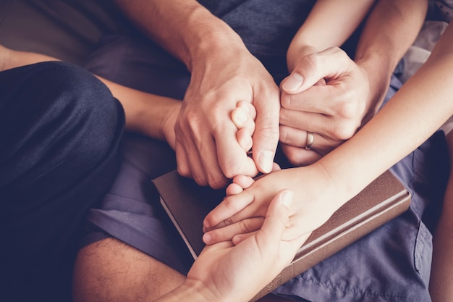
**Question:** More than 80 cm between the camera and the book cover?
**Answer:** No.

**Question:** More than 29 cm between the camera and pixel (375, 11)?
**Answer:** Yes.

**Question:** More than 27 cm between the camera and pixel (425, 207)?
**Answer:** Yes.

**Question:** More than 60 cm between the camera and pixel (415, 250)?
**Answer:** No.

**Question:** More than 76 cm between the camera and pixel (137, 15)?
**Answer:** No.

**Question:** Using depth, how far is the book cover at (320, 240) from pixel (425, 207)?
**Answer:** ~13.5 cm.

